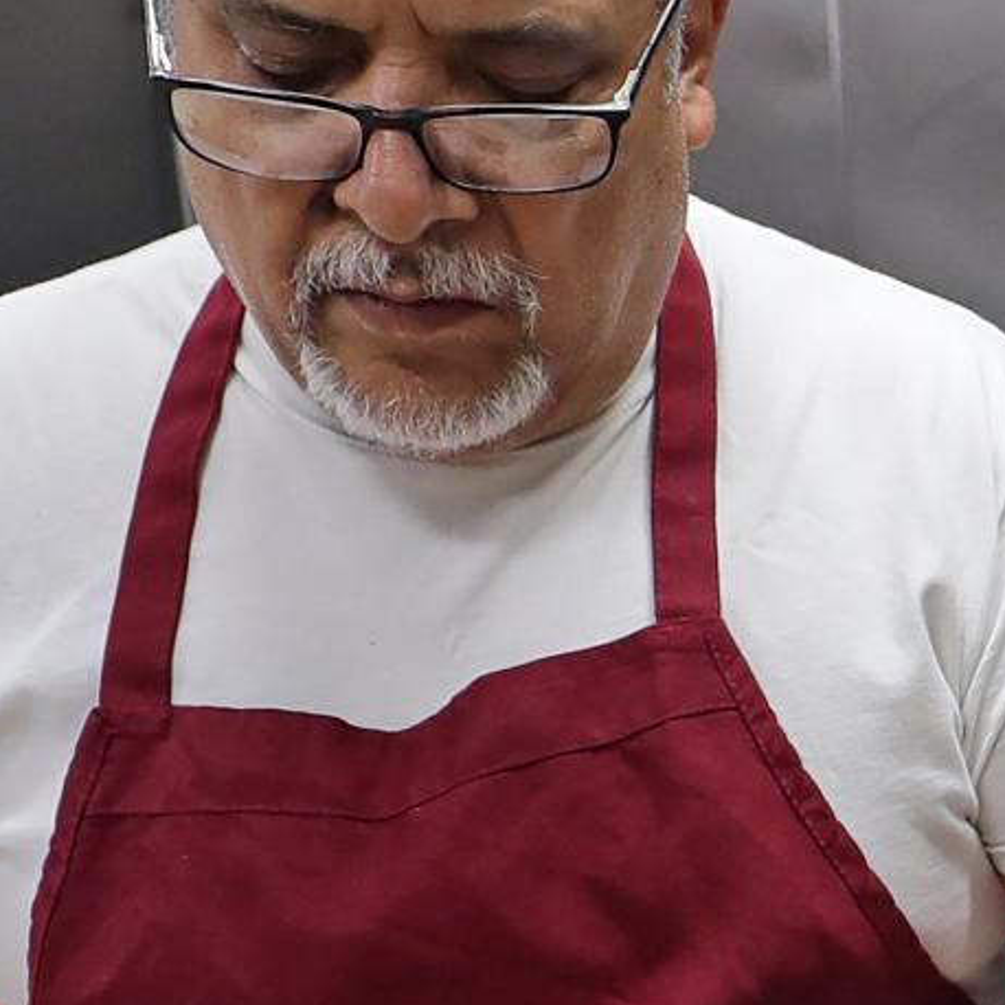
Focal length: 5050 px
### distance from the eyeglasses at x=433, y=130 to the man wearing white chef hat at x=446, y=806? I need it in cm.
27.7

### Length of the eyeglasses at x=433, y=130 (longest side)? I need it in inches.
6.0

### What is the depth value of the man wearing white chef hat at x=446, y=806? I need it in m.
1.843

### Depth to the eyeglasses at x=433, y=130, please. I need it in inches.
66.2

